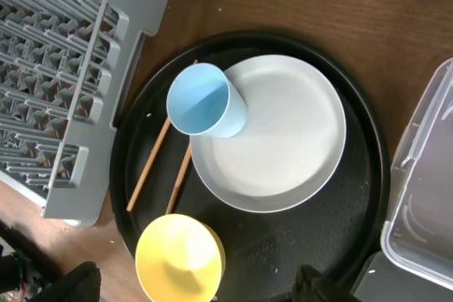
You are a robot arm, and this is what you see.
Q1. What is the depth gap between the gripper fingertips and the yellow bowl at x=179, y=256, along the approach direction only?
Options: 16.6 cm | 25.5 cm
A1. 25.5 cm

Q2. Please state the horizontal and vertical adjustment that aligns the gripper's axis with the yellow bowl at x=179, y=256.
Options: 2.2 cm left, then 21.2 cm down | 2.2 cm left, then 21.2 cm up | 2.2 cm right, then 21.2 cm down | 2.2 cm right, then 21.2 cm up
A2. 2.2 cm left, then 21.2 cm down

